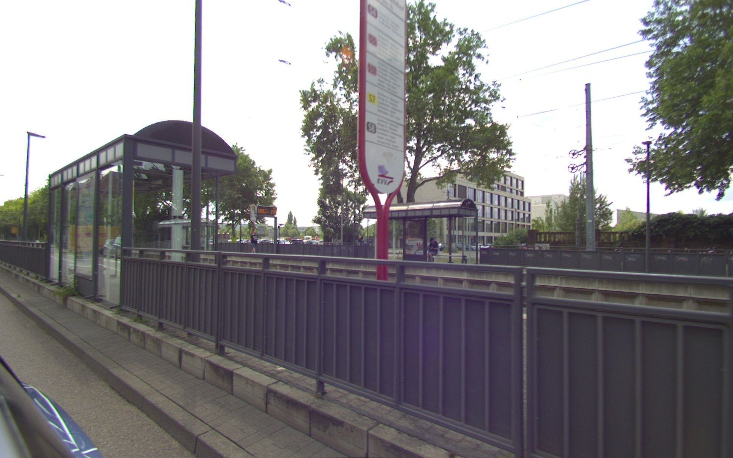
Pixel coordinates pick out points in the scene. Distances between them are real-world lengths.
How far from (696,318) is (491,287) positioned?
17.3ft

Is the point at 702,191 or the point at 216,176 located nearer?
the point at 216,176

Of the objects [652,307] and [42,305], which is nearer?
[42,305]

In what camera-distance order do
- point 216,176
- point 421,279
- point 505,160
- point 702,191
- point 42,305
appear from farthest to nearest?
1. point 505,160
2. point 702,191
3. point 421,279
4. point 42,305
5. point 216,176

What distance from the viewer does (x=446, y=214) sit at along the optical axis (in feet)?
61.7

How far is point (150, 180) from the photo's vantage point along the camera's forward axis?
963 cm

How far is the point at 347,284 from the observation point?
14.0 metres

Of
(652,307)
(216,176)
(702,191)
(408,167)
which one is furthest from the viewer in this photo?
(408,167)

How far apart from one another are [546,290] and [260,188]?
132ft

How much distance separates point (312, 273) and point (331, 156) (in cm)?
1257

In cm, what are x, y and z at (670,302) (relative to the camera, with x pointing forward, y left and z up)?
(972, -790, -185)

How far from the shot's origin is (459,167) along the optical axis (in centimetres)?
3504

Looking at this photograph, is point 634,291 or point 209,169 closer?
point 209,169

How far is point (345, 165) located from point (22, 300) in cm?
2976

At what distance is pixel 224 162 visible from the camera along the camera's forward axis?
268 inches

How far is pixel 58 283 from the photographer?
8199 millimetres

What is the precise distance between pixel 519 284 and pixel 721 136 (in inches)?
591

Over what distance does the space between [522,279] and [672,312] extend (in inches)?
152

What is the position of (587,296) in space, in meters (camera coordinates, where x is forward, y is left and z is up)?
(10.93, -6.52, -1.92)

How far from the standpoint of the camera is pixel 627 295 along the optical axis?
10194mm

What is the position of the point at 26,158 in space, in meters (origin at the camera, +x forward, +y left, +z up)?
(13.05, 11.46, 2.30)

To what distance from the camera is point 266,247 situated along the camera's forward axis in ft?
94.8

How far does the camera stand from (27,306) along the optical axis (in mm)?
7329
